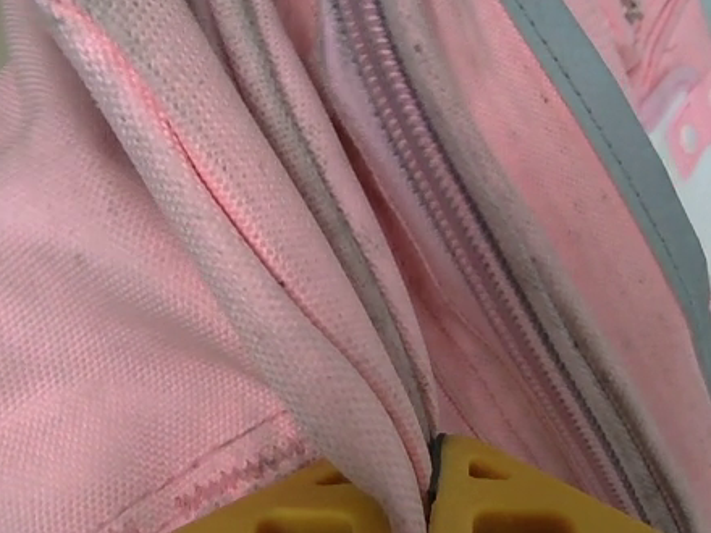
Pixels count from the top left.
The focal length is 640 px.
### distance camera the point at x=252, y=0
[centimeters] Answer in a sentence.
The estimated depth of the point at x=252, y=0 from the camera is 8.3 cm.

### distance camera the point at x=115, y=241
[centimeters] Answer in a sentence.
The z-distance from the camera to the point at x=115, y=241 is 8.9 cm.

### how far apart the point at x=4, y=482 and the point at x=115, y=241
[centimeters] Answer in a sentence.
distance from the point at x=4, y=482 to the point at x=115, y=241 is roughly 3.6 cm

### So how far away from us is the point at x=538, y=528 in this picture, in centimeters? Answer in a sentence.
Relative to the camera, the point at x=538, y=528 sits at a depth of 7.0 cm.

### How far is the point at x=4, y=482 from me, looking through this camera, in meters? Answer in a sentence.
In this image, the depth of the point at x=4, y=482 is roughly 0.091 m.

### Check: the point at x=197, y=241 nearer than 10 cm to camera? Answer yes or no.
Yes

